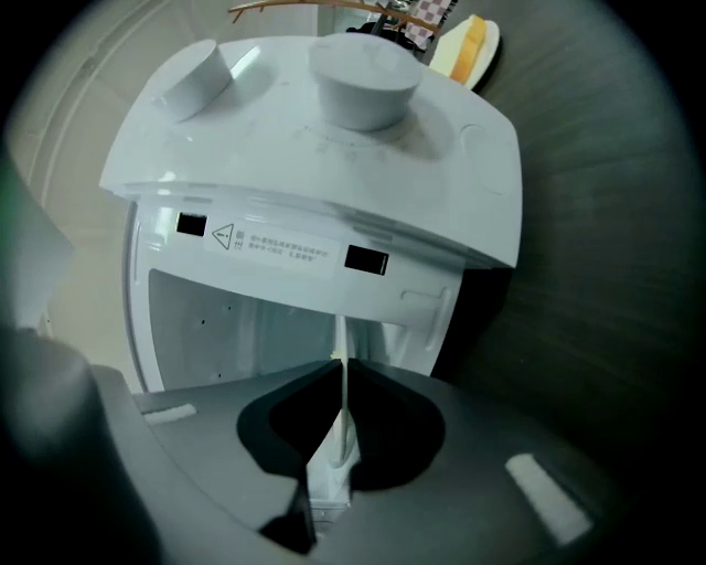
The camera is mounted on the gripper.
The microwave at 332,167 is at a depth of 4 cm.
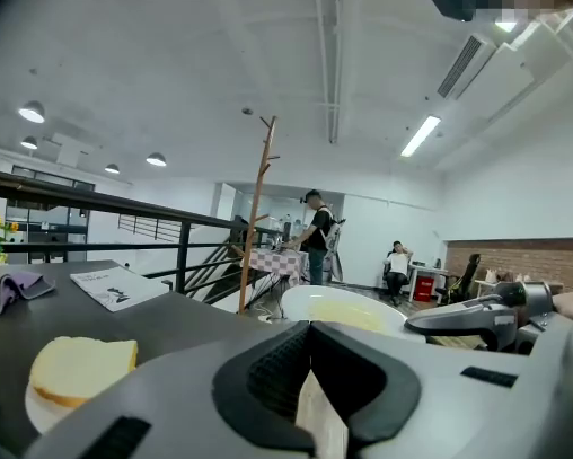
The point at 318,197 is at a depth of 223 cm.
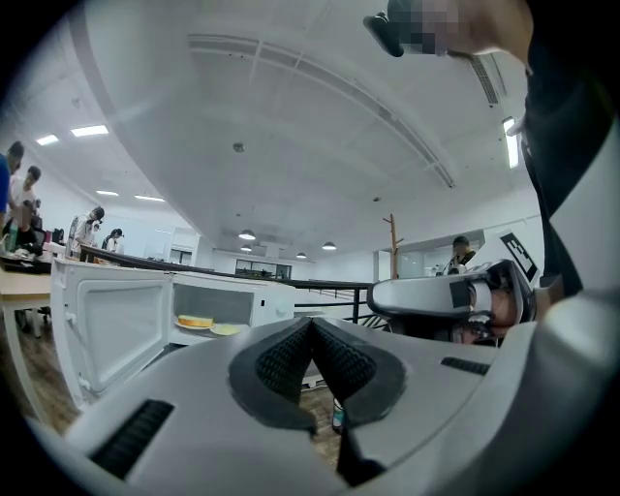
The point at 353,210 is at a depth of 453 cm.
